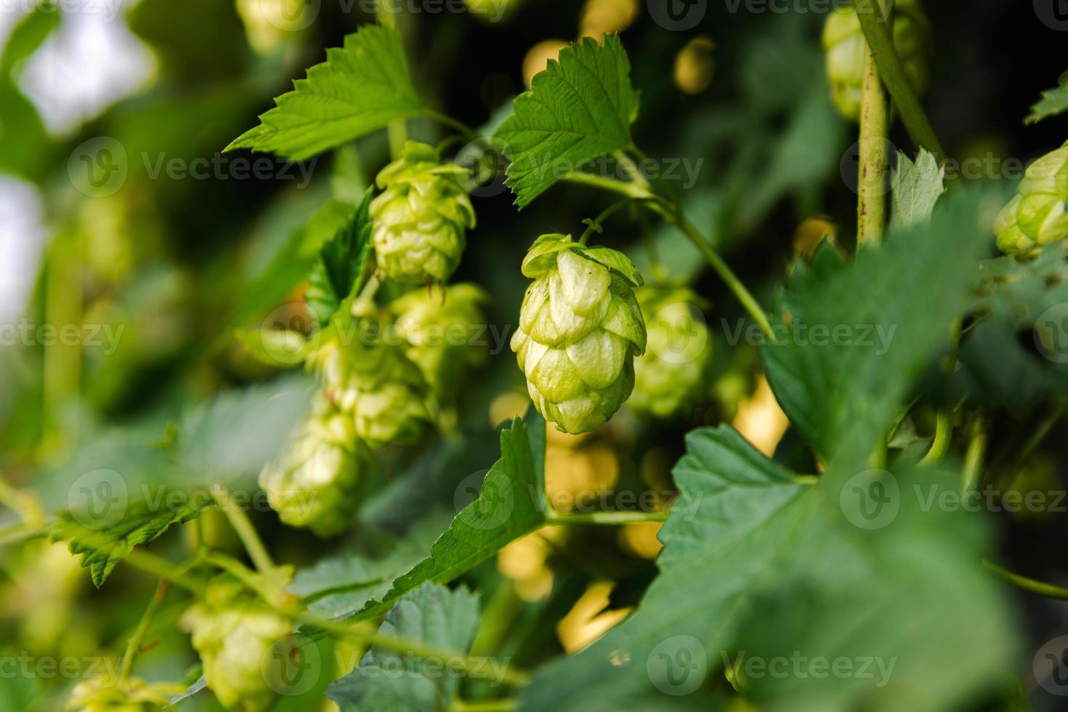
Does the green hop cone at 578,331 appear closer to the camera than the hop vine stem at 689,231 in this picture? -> yes
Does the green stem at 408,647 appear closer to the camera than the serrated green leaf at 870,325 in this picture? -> no
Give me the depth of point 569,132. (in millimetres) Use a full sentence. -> The z-distance from the camera to point 569,132 is 232mm.
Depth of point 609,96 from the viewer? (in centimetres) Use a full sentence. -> From where the picture was taken, point 609,96 is about 23.6cm away.
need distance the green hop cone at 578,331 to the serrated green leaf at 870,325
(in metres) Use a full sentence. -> The 3D distance between the green hop cone at 578,331 and the serrated green leaf at 870,325 comes to 0.055m.
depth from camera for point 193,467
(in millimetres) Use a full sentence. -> From where the picture was taken, point 193,467 is about 321mm away.
